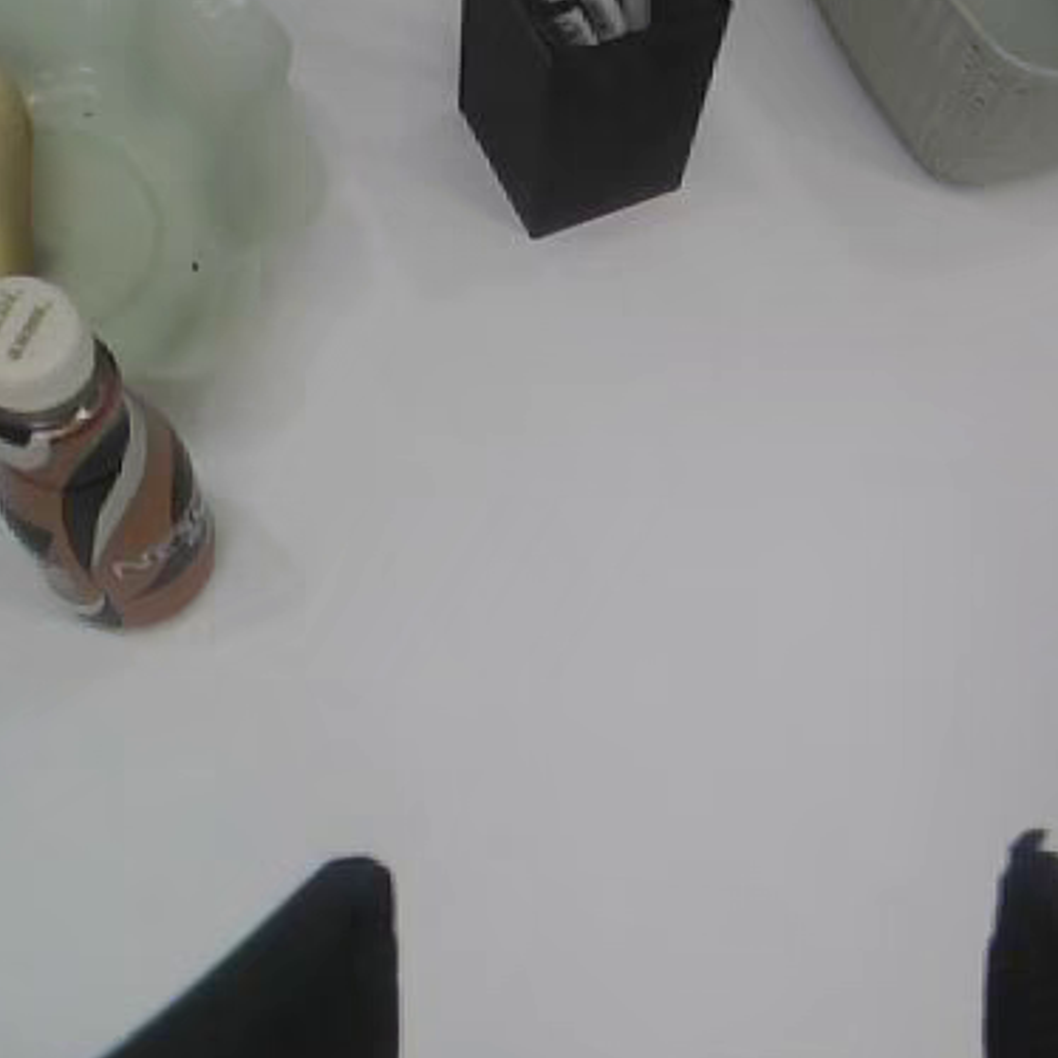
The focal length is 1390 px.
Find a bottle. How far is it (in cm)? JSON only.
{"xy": [97, 493], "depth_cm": 39.9}
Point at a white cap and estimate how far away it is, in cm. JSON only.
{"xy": [24, 343], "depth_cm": 34.6}
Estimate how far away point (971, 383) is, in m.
0.590
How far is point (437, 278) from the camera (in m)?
0.562
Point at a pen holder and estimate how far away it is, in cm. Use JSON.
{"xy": [589, 125], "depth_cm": 52.1}
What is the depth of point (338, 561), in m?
0.515
